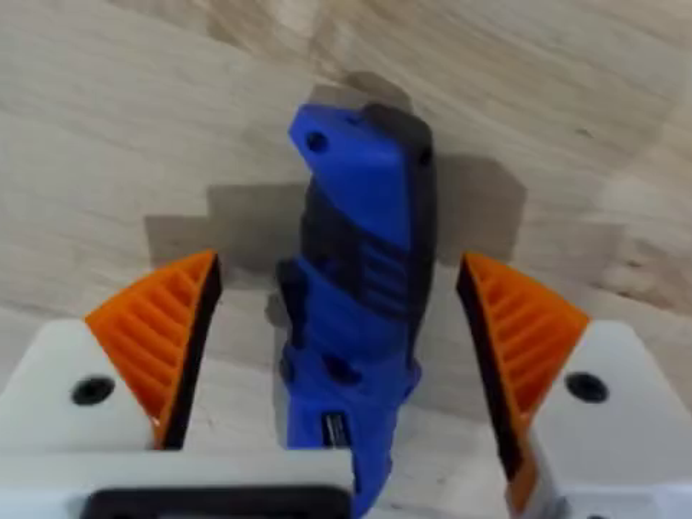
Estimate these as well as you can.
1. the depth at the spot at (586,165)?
19.1 centimeters
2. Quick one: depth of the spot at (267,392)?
25.2 centimeters
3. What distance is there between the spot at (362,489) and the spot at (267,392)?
6.2 centimeters
